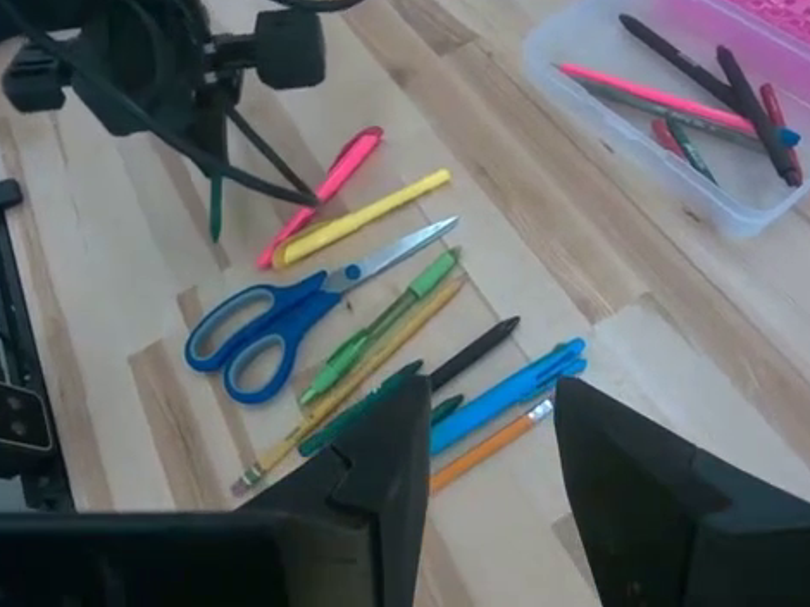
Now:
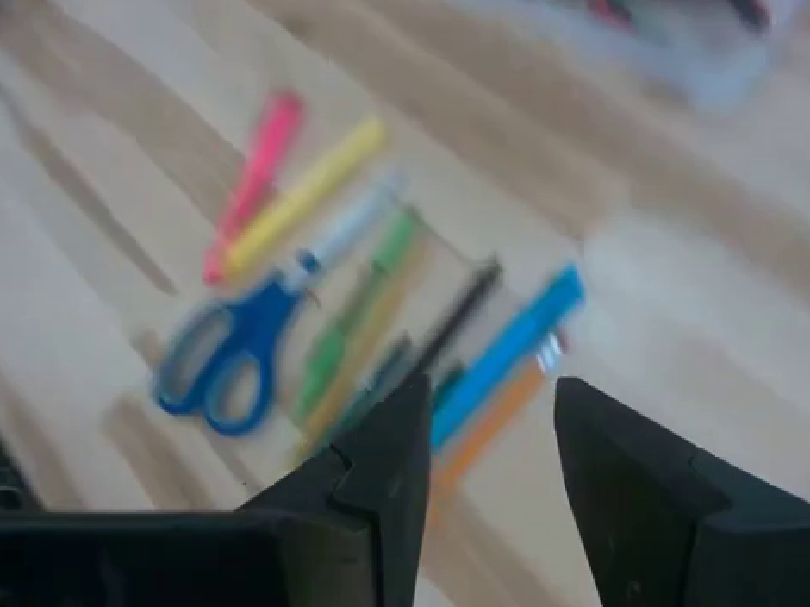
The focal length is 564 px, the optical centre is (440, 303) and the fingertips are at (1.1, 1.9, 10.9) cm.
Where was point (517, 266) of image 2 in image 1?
[533, 330]
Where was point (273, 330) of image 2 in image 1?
[305, 321]
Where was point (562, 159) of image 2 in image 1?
[596, 250]
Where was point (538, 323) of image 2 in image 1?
[538, 379]
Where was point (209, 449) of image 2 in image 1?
[217, 407]
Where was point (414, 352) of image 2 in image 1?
[424, 372]
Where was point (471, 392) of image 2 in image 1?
[467, 421]
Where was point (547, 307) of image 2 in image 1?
[550, 368]
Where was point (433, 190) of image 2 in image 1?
[479, 243]
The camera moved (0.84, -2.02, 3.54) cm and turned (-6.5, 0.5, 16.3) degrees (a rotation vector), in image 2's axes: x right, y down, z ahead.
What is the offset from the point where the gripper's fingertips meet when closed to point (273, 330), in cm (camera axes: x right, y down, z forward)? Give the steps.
Match in image 1: (305, 321)
Lens distortion: small
Without the rotation = (305, 321) rotated by (6.5, -0.5, -16.3) degrees = (301, 296)
Disparity in y = 296 - 330 = -34 px
Pixels from centre = 296 - 303 = -7 px
Depth = (focal length * move down - pixels from centre * move ahead) / disparity = (564 * (-2.02) - (-7) * 3.54) / (-34) = (-1139.28 - (-24.78)) / (-34) = -1114.5 / (-34) = 32.8 cm
Right of the camera = (x - centre x) * depth / focal length = (273 - 440) * 32.8 / 564 = -9.7 cm
Down from the camera = (y - centre y) * depth / focal length = (330 - 303) * 32.8 / 564 = 1.6 cm
From the fingertips = (right, down, depth) - fingertips = (-9.7, 1.6, 32.8) - (1.1, 1.9, 10.9) = (-10.8, -0.3, 21.9) cm
If I closed now, would that point be between the fingertips? no
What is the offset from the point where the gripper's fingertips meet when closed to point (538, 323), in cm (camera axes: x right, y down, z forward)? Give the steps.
Match in image 1: (538, 379)
Lens distortion: small
Without the rotation = (538, 379) rotated by (6.5, -0.5, -16.3) degrees = (541, 286)
Disparity in y = 286 - 323 = -37 px
Pixels from centre = 286 - 303 = -17 px
Depth = (focal length * move down - pixels from centre * move ahead) / disparity = (564 * (-2.02) - (-17) * 3.54) / (-37) = (-1139.28 - (-60.18)) / (-37) = -1079.1 / (-37) = 29.2 cm
Right of the camera = (x - centre x) * depth / focal length = (538 - 440) * 29.2 / 564 = 5.1 cm
Down from the camera = (y - centre y) * depth / focal length = (323 - 303) * 29.2 / 564 = 1.0 cm
From the fingertips = (right, down, depth) - fingertips = (5.1, 1.0, 29.2) - (1.1, 1.9, 10.9) = (4.0, -0.9, 18.3) cm
If I closed now, would that point be between the fingertips? no
